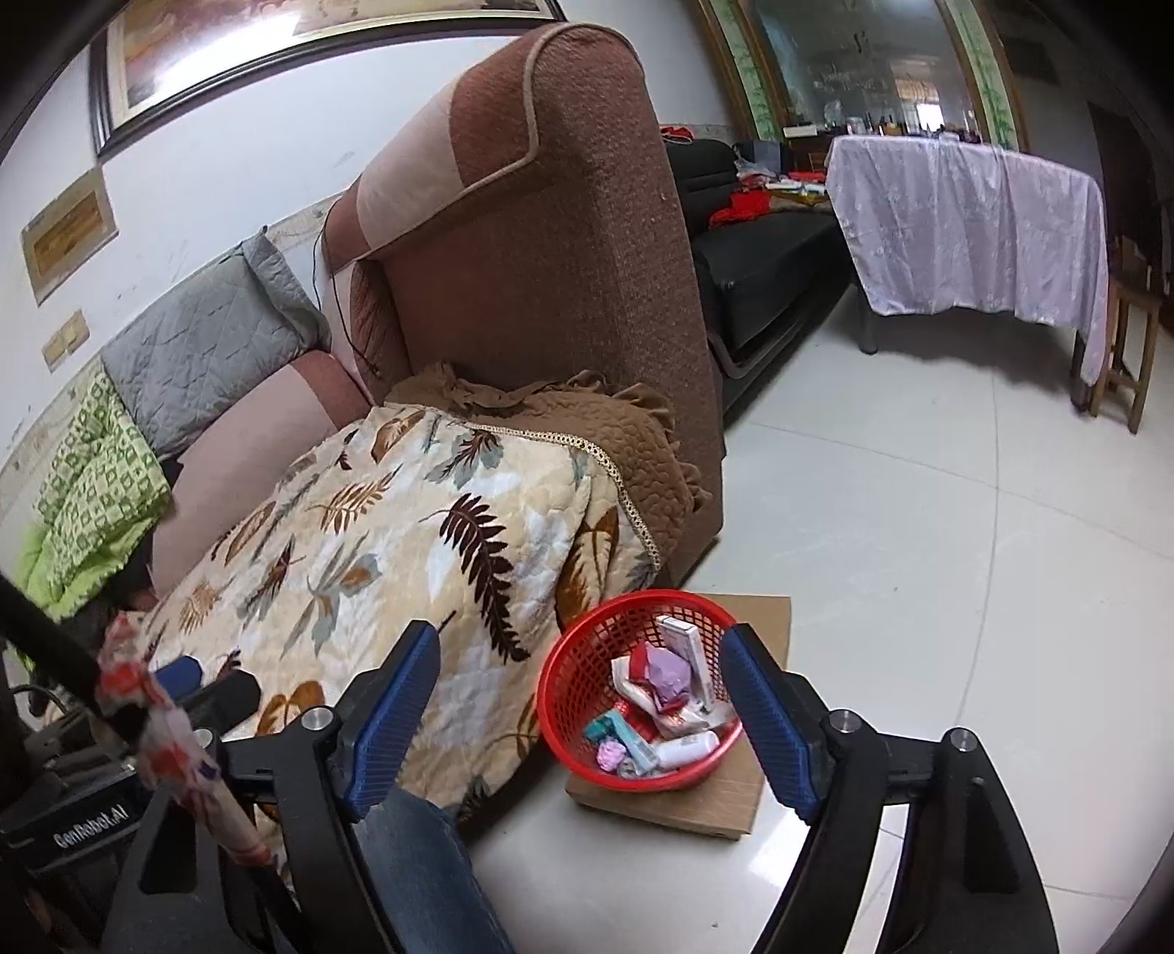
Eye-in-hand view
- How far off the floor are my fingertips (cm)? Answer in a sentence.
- The tips are 57.6 cm up.
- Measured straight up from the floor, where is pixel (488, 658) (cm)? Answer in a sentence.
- It's 32.6 cm up.
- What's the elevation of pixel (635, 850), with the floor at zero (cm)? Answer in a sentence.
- Its height is 0.0 cm.
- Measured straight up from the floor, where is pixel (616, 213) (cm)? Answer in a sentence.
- It's 65.0 cm up.
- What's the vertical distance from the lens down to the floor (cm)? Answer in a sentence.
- It's 68.2 cm up.
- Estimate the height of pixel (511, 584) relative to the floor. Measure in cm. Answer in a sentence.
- Its height is 37.1 cm.
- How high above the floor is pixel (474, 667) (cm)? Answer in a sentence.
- It's 33.0 cm up.
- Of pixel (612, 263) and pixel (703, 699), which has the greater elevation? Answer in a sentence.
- It's pixel (612, 263).
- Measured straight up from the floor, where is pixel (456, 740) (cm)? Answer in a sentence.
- It's 27.7 cm up.
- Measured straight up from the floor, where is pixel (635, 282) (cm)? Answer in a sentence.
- It's 55.9 cm up.
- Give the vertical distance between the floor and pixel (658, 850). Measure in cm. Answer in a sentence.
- Its height is 0.0 cm.
